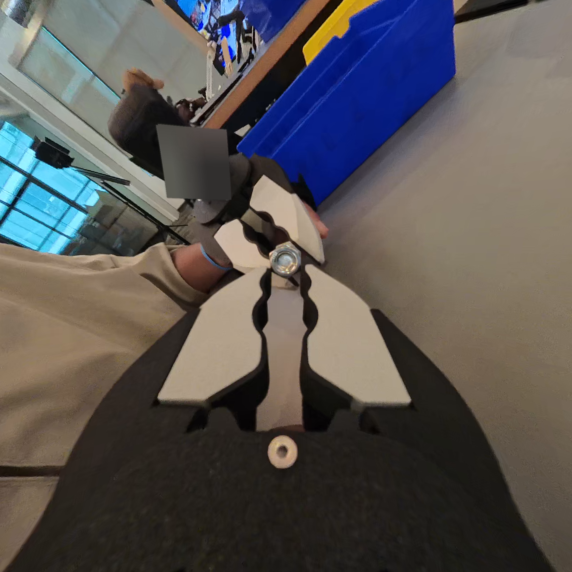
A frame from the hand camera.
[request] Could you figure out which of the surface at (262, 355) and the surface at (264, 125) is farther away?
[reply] The surface at (264, 125).
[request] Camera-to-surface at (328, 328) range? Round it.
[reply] Maybe 0.09 m.
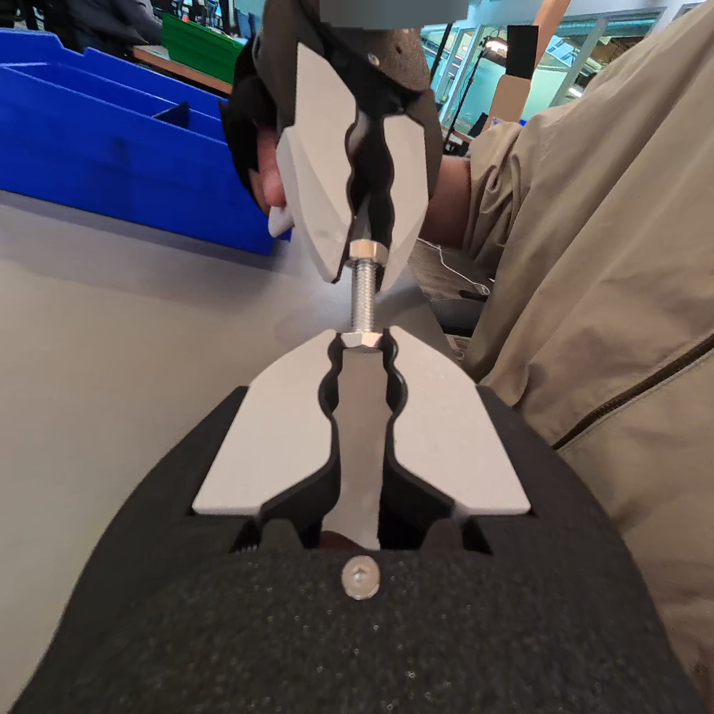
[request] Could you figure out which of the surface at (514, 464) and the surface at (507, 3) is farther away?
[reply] The surface at (507, 3).
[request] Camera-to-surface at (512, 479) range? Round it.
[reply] Maybe 0.07 m.
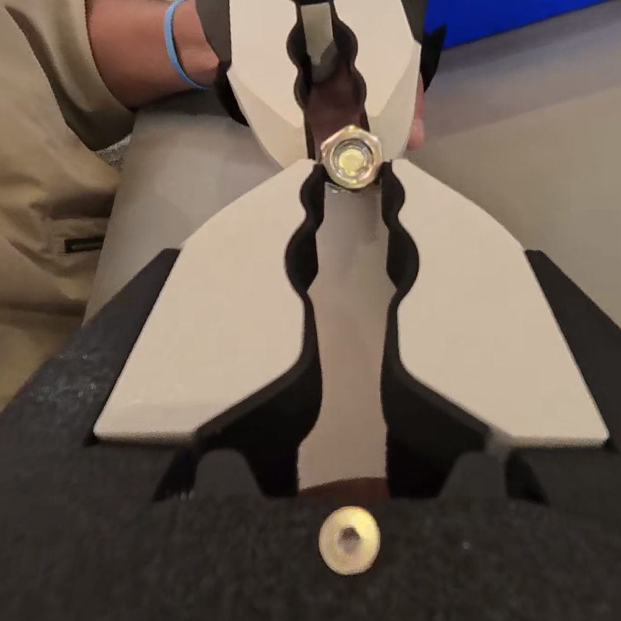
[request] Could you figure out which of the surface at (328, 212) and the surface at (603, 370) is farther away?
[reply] The surface at (328, 212).
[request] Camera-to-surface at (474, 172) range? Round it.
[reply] Maybe 0.28 m.
